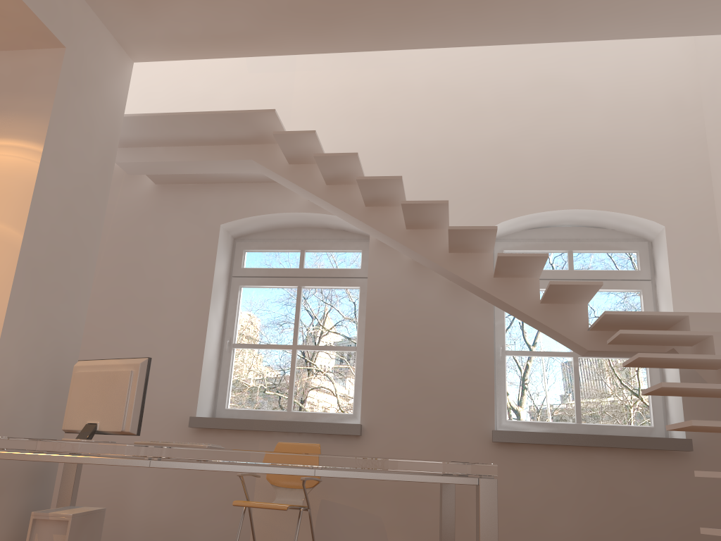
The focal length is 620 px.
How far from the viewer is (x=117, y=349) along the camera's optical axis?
5.16m

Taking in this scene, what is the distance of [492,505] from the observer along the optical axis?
2.60m

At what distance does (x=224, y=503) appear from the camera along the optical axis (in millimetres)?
4663

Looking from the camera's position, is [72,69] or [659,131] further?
[659,131]

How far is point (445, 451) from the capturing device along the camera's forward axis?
14.9ft

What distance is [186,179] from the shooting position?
545 cm

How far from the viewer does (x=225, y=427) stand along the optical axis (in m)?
4.75

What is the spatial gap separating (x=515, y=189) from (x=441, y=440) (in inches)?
81.9

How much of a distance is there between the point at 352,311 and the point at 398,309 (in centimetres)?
228

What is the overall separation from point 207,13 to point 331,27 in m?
0.79

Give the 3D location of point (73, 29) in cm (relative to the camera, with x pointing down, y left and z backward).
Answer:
(-146, 174, -379)

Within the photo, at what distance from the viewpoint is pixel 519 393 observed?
6.62 metres

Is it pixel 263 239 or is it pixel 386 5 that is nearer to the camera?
pixel 386 5

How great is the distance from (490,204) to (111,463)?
3.50m

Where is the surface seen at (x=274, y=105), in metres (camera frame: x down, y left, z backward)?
(-1.50, 0.78, -5.66)

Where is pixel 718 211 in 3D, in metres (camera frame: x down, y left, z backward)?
(-0.45, -2.72, -4.75)

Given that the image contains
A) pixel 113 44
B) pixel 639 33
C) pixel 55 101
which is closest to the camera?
pixel 55 101

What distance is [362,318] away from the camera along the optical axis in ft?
17.3

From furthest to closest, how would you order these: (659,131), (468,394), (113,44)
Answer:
(659,131) > (468,394) > (113,44)

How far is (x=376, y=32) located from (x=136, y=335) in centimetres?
307

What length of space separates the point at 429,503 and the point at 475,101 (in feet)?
10.8

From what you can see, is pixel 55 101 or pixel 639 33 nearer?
pixel 55 101

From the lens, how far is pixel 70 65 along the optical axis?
3.76 m
